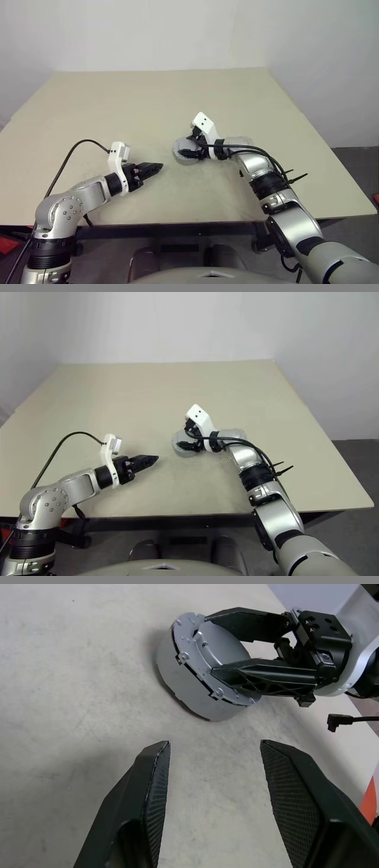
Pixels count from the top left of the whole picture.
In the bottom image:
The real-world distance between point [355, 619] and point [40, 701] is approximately 220 millimeters.
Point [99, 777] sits 129 millimeters from the camera.
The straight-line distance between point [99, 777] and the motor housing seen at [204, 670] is 96 millimeters.
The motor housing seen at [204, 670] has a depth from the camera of 162 millimeters.
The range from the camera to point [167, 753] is 112 millimeters.
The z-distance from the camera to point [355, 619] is 170 millimeters.
